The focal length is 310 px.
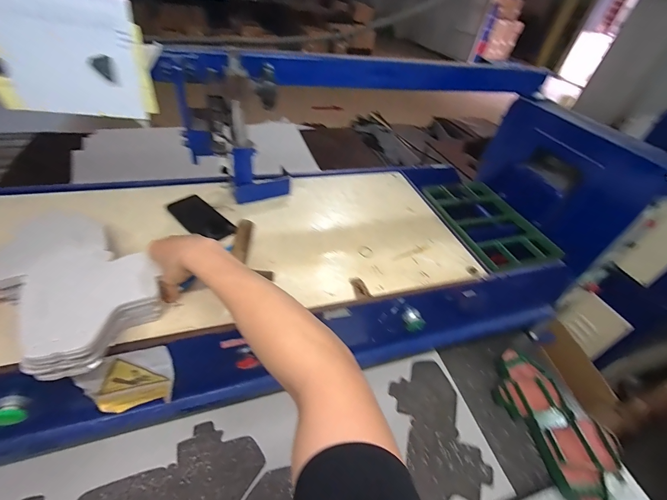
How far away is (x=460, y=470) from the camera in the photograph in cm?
64.8

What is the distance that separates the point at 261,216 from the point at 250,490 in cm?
53.7

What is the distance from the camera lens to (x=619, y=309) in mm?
1200

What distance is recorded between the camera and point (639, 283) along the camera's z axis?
45.45 inches

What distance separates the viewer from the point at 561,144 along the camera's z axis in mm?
800

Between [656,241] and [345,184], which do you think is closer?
[345,184]

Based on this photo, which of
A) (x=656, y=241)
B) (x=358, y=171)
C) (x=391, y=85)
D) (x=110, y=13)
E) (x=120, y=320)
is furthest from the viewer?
(x=656, y=241)

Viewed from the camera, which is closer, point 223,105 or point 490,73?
point 223,105

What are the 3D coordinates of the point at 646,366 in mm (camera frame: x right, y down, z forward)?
(1825, 679, 1821)

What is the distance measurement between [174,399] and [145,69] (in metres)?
0.593

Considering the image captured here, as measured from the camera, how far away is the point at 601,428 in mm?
715

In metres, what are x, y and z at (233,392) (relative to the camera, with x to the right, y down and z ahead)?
(-0.194, 0.277, 0.609)

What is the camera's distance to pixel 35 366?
36.8 centimetres

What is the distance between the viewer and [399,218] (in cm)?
75.7

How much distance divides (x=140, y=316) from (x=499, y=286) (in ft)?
2.163

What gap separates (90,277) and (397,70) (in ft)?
2.434

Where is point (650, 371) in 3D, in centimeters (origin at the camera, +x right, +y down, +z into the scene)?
(188.2, 72.3, 185.8)

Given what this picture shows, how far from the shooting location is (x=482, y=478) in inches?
25.20

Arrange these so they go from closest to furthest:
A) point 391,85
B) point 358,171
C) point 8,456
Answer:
point 8,456, point 391,85, point 358,171

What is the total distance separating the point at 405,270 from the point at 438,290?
74 mm

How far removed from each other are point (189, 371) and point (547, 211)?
0.927m

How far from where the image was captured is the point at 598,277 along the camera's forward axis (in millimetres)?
786
